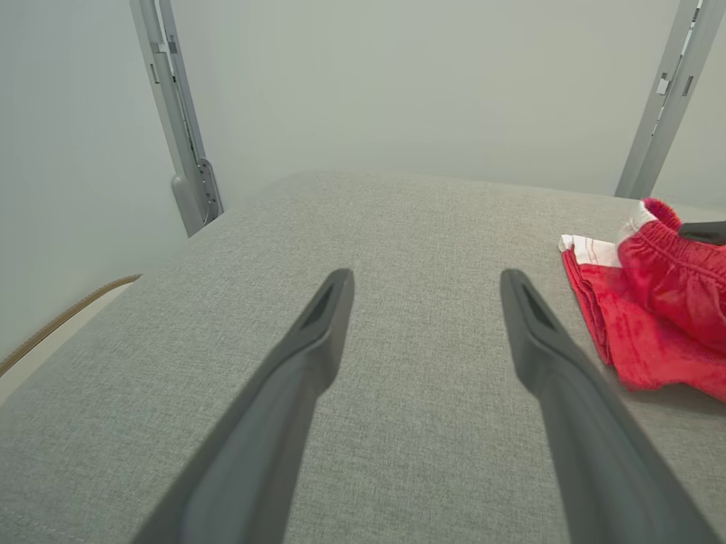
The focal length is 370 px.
**Question:** Give me the range from the camera to the point at [182, 109]. Measure in mm. Just the number.
**Answer:** 846

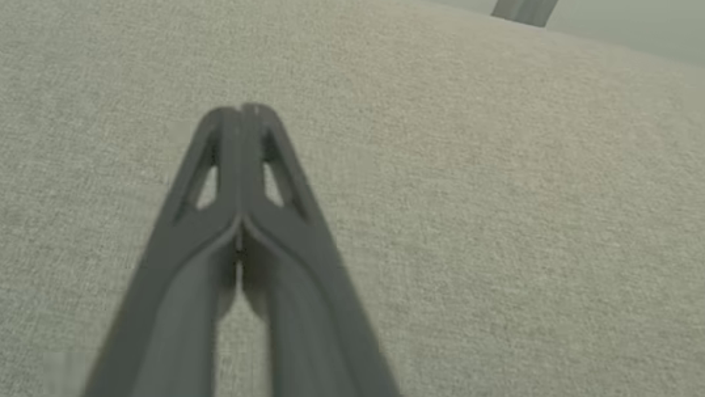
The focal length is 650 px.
**Question:** Give me the range from the camera to the point at [19, 62]. Measure in mm. Just the number.
**Answer:** 296

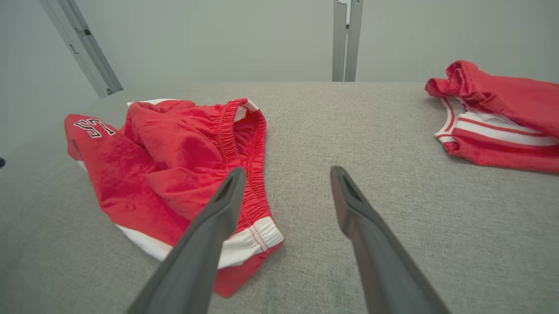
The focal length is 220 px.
**Question:** Give me the range from the camera to the point at [267, 137]. Measure in mm. Just the number.
**Answer:** 283

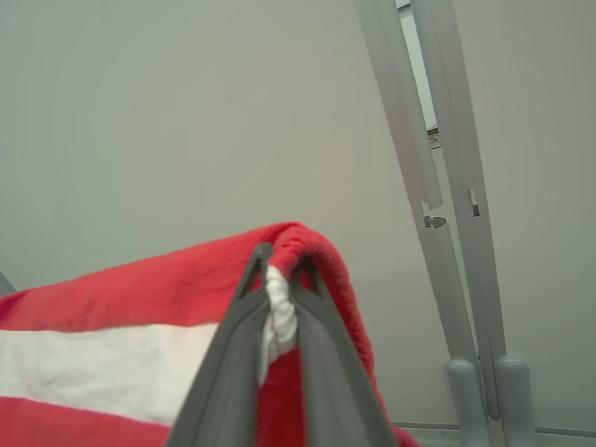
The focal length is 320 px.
**Question:** Give me the range from the camera to the point at [338, 235]. Measure in mm. Just the number.
**Answer:** 429

